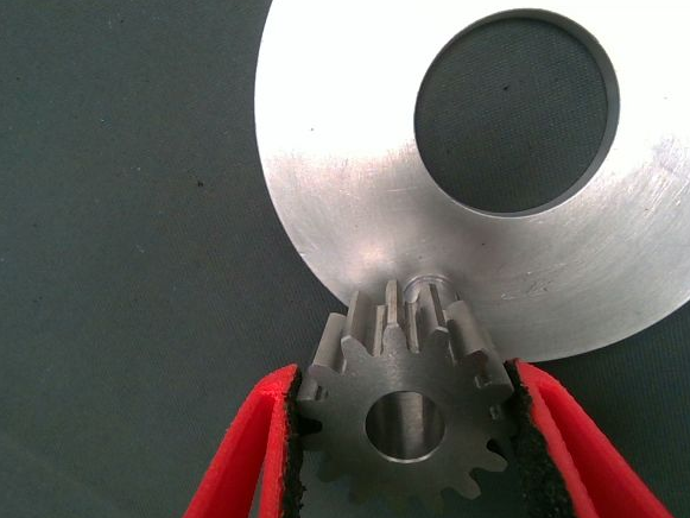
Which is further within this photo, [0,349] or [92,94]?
[0,349]

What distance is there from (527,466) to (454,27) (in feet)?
0.33

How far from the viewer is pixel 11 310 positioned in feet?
0.53

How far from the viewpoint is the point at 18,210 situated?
0.498 ft

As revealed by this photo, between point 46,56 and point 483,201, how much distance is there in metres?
0.13

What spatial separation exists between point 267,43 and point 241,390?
0.11 metres

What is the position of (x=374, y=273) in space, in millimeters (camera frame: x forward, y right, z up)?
(130, 8, -4)

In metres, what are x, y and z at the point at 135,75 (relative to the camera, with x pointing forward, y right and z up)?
(0.135, -0.060, 0.053)

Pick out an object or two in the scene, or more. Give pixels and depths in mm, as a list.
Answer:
- flat silver disc (371, 215): 126 mm

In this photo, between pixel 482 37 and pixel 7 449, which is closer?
pixel 482 37

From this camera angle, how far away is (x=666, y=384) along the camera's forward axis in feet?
0.44

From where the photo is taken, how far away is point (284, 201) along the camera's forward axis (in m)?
0.13

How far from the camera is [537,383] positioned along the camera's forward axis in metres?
0.08

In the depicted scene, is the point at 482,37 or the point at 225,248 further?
the point at 225,248

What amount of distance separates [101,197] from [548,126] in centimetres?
13.4

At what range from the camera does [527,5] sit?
0.355ft

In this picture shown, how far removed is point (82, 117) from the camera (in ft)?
0.46

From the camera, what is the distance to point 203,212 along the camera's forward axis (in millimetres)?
142
